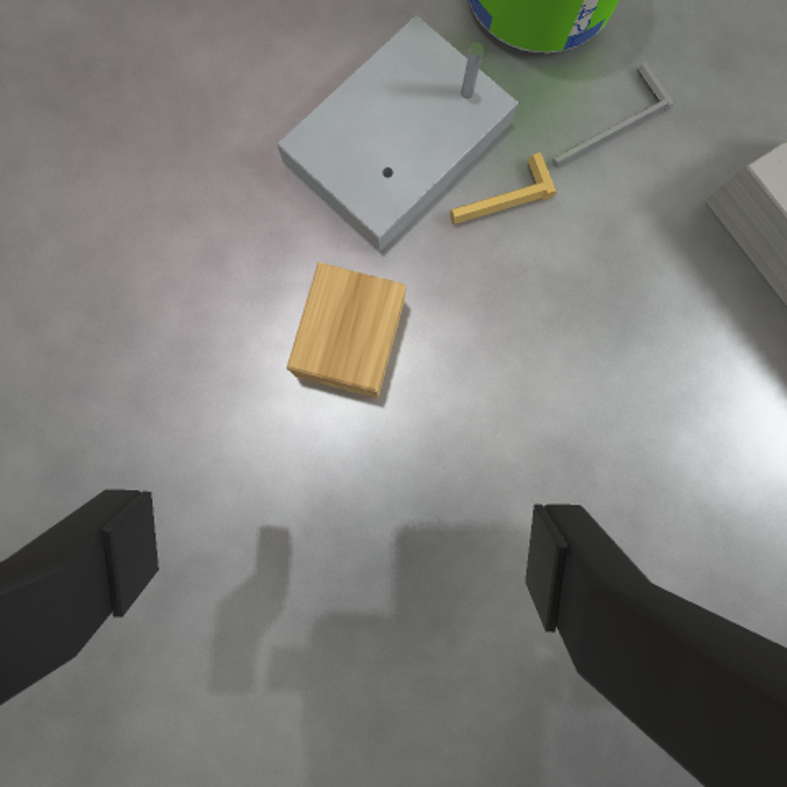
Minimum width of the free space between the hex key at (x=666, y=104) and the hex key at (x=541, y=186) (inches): 0.2
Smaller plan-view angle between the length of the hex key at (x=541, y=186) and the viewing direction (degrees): 68
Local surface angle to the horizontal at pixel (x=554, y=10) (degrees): 90
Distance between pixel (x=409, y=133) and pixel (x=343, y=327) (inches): 3.8
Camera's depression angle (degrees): 82
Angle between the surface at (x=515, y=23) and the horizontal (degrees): 90
